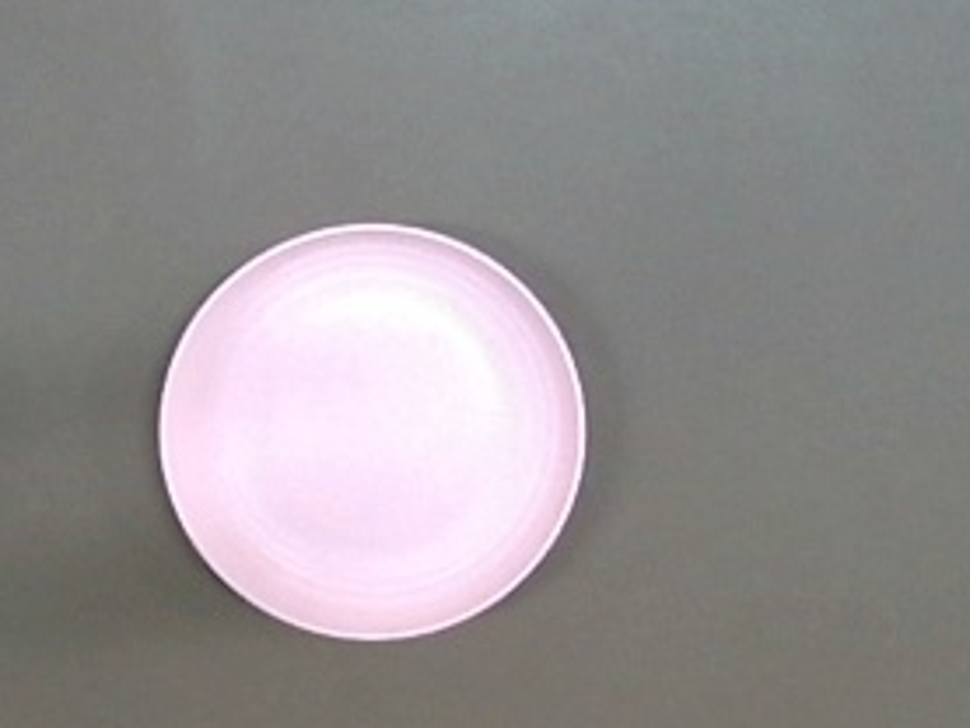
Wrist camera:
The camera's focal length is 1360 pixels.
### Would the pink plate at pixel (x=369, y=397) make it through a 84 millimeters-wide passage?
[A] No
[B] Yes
A

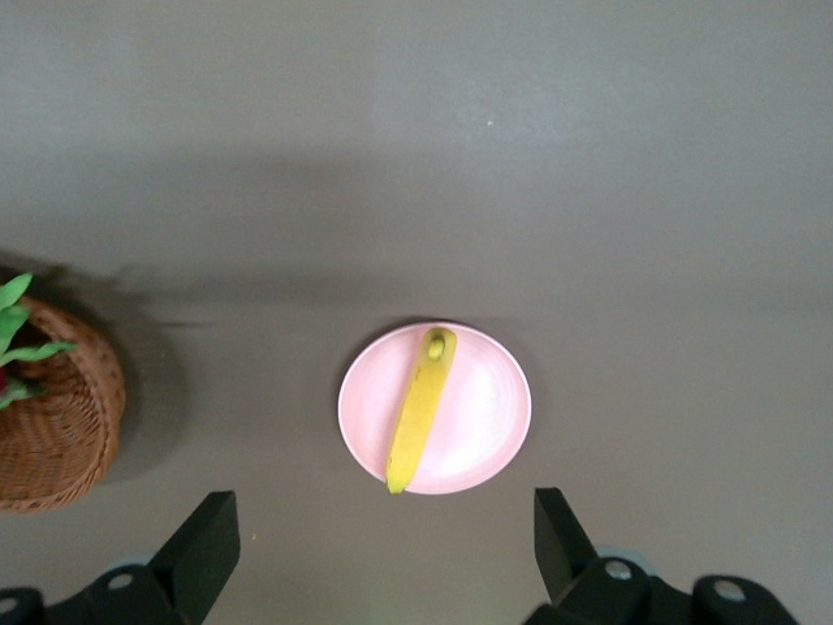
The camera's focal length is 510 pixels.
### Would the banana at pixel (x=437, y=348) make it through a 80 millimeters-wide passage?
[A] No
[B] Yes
B

